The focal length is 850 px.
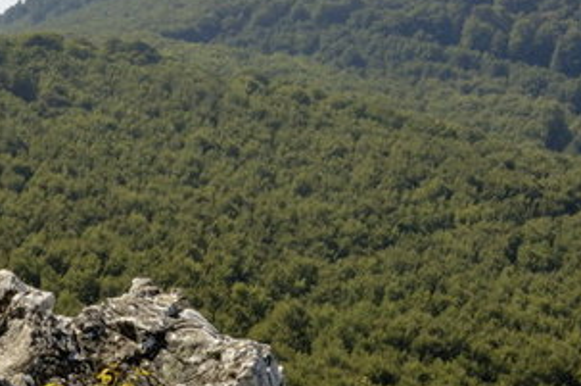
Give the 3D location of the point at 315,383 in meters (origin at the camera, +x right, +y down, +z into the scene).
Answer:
(1.23, 9.07, 42.37)

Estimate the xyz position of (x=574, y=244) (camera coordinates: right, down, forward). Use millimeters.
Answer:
(21374, 3805, 64394)

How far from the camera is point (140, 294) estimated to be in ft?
45.2

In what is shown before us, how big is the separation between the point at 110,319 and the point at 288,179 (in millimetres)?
60570

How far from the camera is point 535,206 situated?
231ft

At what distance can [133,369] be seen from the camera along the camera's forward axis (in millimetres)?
11196

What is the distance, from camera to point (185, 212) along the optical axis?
6129 centimetres

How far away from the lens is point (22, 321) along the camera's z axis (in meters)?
11.2

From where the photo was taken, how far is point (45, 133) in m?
70.5

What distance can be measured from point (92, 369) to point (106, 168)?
187 ft

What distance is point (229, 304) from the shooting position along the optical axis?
1994 inches

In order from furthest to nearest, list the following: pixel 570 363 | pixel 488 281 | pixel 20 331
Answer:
pixel 488 281
pixel 570 363
pixel 20 331

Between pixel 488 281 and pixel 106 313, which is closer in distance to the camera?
pixel 106 313

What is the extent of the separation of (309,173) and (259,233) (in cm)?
1398

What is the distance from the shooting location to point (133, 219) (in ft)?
188

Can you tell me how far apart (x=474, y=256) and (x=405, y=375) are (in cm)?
1929

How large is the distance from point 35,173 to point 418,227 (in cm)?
2917

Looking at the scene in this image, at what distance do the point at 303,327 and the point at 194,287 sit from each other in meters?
7.01

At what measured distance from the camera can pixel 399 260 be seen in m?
60.6

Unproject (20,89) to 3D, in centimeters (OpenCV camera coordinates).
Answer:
(-2527, -975, 7916)

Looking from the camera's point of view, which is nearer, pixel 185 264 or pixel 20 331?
pixel 20 331

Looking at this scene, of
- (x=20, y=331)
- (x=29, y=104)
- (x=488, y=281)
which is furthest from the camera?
(x=29, y=104)

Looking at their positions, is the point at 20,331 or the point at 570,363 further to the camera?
the point at 570,363
